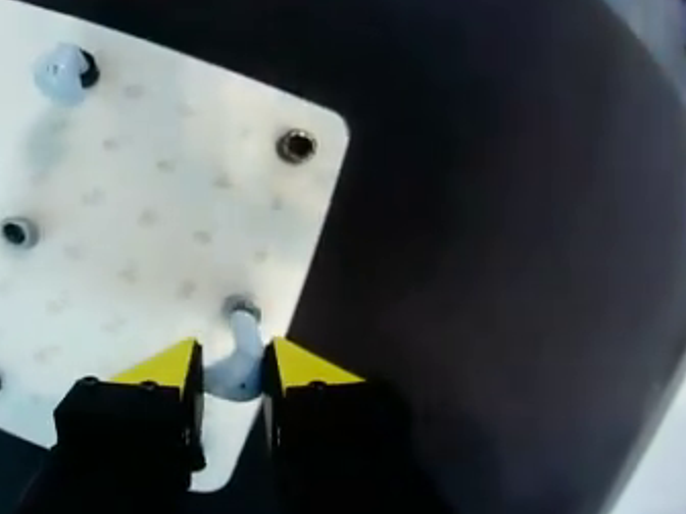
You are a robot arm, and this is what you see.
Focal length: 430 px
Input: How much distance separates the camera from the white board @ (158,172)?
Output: around 5.2 in
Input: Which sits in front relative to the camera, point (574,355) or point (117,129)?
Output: point (117,129)
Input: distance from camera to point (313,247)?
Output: around 6.1 in
